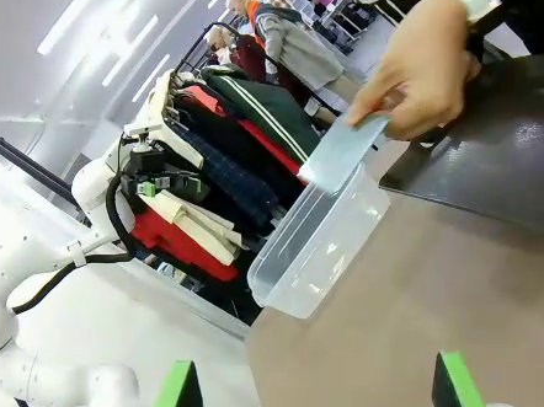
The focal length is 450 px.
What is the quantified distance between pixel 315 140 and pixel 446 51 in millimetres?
1576

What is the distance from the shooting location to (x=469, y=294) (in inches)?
19.88

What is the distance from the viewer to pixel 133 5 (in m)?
4.172

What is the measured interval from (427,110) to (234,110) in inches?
61.72

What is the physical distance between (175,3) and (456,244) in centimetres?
588.1

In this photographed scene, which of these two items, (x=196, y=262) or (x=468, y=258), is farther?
(x=196, y=262)

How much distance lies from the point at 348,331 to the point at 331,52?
2.842 metres

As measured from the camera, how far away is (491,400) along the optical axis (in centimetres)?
37.6

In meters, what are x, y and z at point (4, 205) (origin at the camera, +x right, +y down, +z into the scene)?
(-1.186, -0.012, 1.725)

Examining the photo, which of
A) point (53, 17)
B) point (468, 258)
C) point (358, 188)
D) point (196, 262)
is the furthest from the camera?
point (53, 17)

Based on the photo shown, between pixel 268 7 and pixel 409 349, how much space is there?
117.22 inches

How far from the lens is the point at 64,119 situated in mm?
4577

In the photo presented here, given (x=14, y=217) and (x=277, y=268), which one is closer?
(x=277, y=268)

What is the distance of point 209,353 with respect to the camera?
201.8 cm

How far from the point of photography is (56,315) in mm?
1820

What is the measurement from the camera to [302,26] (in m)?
3.106

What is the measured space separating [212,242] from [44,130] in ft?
10.071

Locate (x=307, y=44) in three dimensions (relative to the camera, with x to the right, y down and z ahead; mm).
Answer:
(240, -1164, 3112)

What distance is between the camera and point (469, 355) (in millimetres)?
441

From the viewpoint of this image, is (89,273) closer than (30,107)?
Yes

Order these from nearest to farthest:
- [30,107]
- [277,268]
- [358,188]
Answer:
[358,188]
[277,268]
[30,107]

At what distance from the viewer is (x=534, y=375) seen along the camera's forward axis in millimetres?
349

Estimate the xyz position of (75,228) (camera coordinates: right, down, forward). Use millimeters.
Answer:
(-994, 109, 2100)
